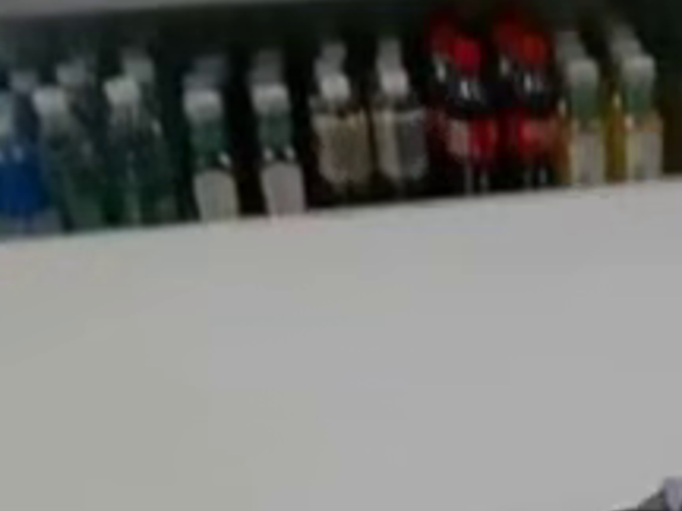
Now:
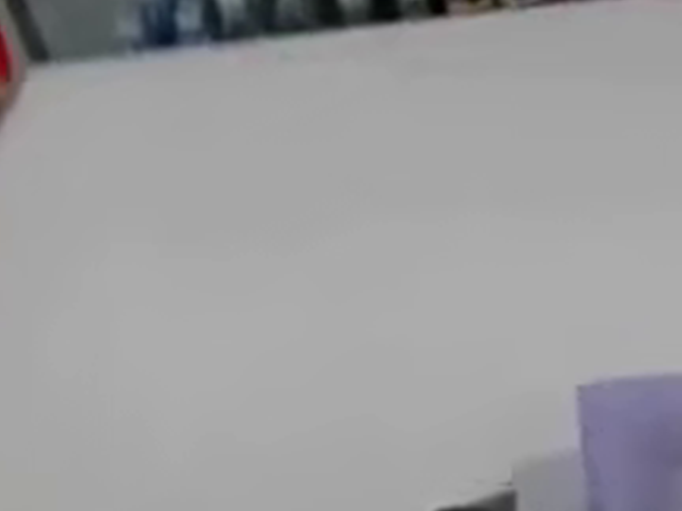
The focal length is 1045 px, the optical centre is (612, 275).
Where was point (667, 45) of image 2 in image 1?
out of view
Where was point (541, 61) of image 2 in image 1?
[514, 291]
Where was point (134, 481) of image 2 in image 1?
out of view
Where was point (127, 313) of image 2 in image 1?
out of view
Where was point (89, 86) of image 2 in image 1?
out of view
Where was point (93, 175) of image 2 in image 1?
out of view
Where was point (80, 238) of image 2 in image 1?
out of view
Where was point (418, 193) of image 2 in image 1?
out of view
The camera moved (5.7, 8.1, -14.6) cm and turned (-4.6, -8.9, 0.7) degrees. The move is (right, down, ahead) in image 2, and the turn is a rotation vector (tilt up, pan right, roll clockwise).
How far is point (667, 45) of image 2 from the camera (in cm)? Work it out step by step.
Same point in image 1: out of view, so can't triangulate
Estimated depth ≈ 51.2 cm
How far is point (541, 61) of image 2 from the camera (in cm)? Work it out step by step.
Same point in image 1: (514, 291)
Lens distortion: small
Corrected for the turn = (514, 291) rotated by (4.6, 8.9, -0.7) degrees = (676, 207)
Shift in y = 207 − 61 = 146 px
Pixels from centre = 207 − 275 = -68 px
Depth = (focal length × move down − pixels from centre × move ahead) ÷ shift = (1045 × 8.1 − (-68) × (-14.6)) ÷ 146 = (8464.5 − 992.8) ÷ 146 = 7471.7 ÷ 146 = 51.2 cm
